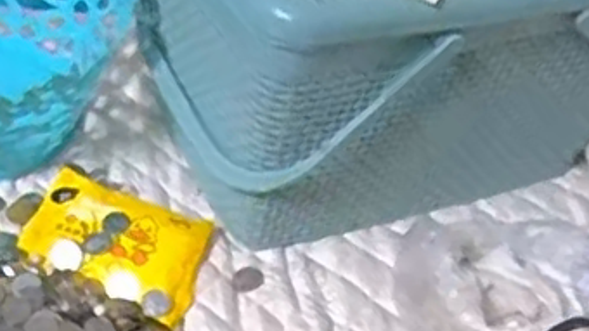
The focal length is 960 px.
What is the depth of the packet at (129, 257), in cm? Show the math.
Edge pixels: (30, 215), (195, 295)
Physical span ≈ 12.2 cm
Apparent span = sqrt((195 - 30)^2 + (295 - 215)^2) = 183 px
Depth = focal length * physical span / apparent span = 960 * 12.2 / 183 = 64.0 cm
